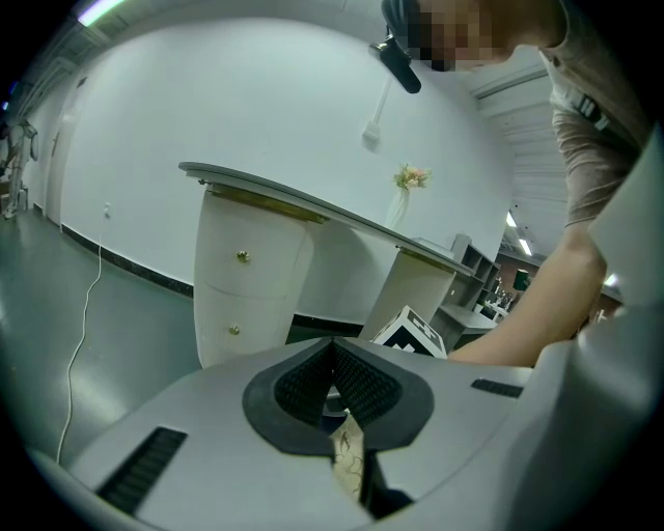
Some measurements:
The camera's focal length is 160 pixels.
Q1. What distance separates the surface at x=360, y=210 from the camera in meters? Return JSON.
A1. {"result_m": 0.89}

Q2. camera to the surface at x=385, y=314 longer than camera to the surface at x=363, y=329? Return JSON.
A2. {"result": false}

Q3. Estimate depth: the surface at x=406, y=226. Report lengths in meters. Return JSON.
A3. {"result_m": 0.99}

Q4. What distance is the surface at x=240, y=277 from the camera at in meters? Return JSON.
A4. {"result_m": 0.34}

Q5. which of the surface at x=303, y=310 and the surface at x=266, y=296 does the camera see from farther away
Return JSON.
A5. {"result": "surface at x=303, y=310"}

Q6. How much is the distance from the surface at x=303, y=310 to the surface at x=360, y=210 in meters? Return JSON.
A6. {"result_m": 0.73}

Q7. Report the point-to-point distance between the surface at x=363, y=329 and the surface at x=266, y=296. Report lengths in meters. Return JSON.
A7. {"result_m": 0.61}

